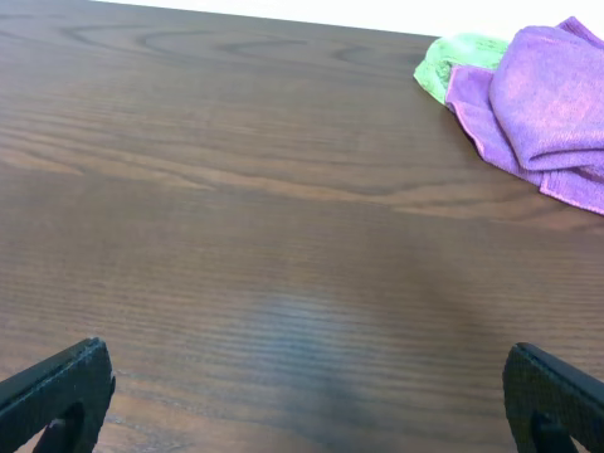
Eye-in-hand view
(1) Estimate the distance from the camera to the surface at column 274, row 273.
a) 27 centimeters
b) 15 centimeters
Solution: a
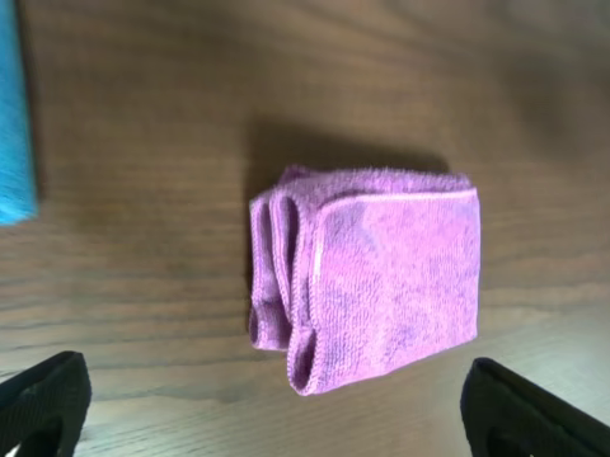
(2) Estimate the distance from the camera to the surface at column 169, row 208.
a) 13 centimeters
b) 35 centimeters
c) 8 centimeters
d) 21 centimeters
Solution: d
